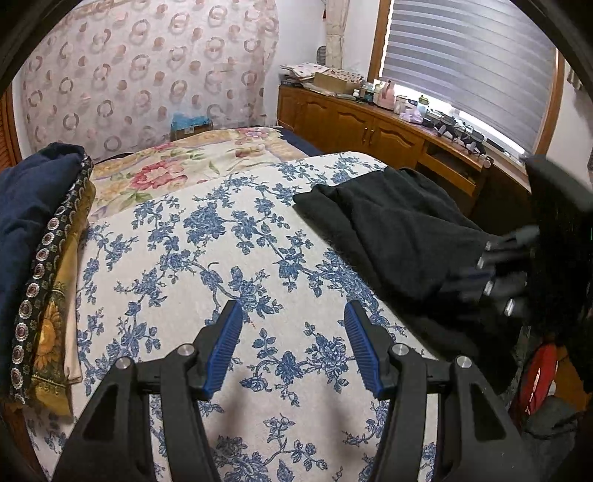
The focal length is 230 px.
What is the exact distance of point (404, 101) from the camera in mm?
1243

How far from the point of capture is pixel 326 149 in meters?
1.708

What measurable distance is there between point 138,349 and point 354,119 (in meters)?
1.646

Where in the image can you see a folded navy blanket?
(26,207)

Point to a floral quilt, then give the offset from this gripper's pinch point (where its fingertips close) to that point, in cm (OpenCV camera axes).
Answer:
(177, 167), offset (-52.6, -39.5, 76.1)

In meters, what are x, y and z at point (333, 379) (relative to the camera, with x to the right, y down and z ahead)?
(0.030, 0.100, 0.151)

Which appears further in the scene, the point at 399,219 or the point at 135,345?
the point at 399,219

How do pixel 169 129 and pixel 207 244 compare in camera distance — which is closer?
pixel 207 244

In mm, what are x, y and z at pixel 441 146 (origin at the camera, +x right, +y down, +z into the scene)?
(803, -548, 959)

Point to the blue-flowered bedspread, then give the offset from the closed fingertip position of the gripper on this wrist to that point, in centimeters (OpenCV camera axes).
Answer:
[208, 259], offset (-8.8, -2.2, 9.3)

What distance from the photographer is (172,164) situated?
910 millimetres

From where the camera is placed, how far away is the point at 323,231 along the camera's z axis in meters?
0.262

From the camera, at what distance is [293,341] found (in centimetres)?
17.1

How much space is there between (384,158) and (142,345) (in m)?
1.498

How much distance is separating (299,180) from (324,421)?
31.9cm

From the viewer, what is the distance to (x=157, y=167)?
34.80 inches

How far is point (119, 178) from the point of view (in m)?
0.811

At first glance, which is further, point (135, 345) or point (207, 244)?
point (207, 244)

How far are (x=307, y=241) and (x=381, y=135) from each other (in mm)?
1328

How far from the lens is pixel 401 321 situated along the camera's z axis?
18.9cm
